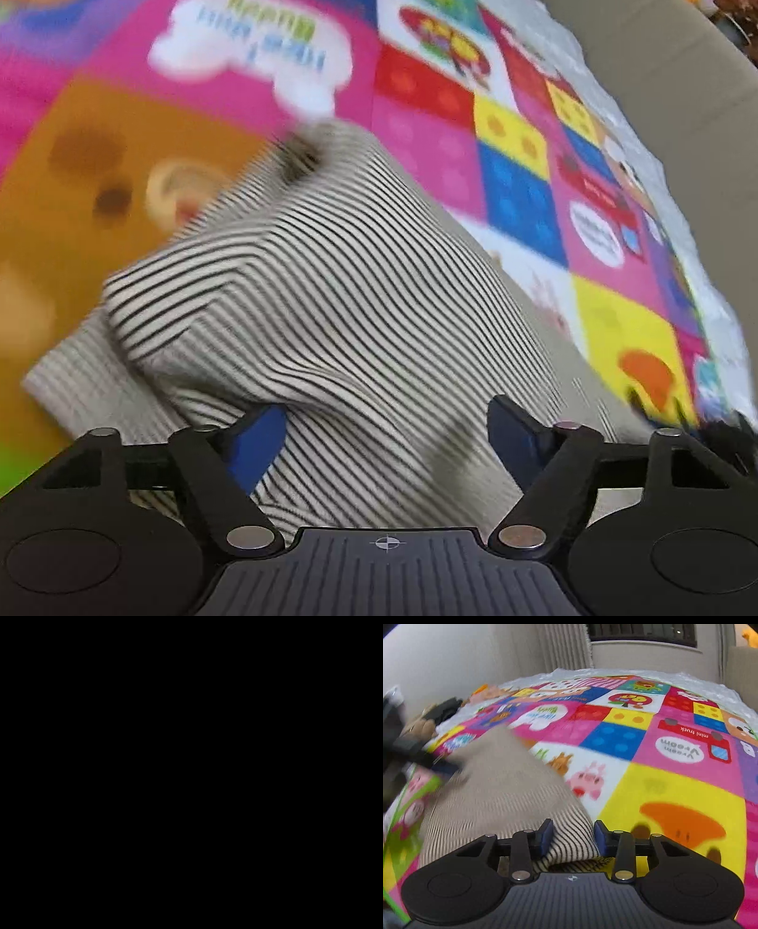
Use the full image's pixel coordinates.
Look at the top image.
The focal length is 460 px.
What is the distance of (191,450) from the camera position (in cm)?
8.8

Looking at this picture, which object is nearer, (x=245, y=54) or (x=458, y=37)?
(x=245, y=54)

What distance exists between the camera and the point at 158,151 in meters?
0.202

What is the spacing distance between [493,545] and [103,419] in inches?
4.55

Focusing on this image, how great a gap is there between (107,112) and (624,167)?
0.682m

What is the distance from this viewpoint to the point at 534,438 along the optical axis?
0.343ft

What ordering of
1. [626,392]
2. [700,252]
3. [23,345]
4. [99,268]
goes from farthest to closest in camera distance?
1. [700,252]
2. [626,392]
3. [99,268]
4. [23,345]

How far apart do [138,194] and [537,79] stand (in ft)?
1.927

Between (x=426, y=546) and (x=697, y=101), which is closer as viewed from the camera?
(x=426, y=546)

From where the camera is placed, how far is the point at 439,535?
0.063m

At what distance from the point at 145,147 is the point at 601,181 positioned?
47.9cm

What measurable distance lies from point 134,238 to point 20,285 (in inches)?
2.17

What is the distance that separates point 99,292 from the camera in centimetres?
15.8

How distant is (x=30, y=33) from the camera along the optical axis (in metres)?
0.183

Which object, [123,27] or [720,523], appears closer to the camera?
[720,523]

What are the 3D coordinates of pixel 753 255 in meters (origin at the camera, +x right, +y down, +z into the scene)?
(0.656, -0.086, 0.610)

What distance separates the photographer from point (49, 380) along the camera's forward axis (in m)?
0.120

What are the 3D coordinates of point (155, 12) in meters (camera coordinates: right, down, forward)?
(-0.156, -0.203, 0.244)

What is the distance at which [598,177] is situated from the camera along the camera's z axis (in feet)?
1.612

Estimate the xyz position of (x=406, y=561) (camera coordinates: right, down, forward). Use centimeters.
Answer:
(0.4, 3.6, 5.8)

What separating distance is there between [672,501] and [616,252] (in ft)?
1.390

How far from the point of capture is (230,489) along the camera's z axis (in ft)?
0.248

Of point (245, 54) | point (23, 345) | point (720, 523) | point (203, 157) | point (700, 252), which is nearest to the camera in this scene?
point (720, 523)
